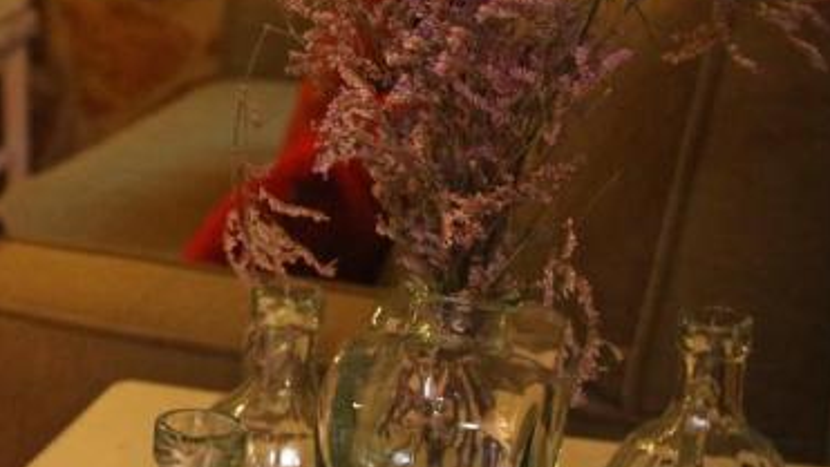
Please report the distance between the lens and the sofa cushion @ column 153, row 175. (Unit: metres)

3.22

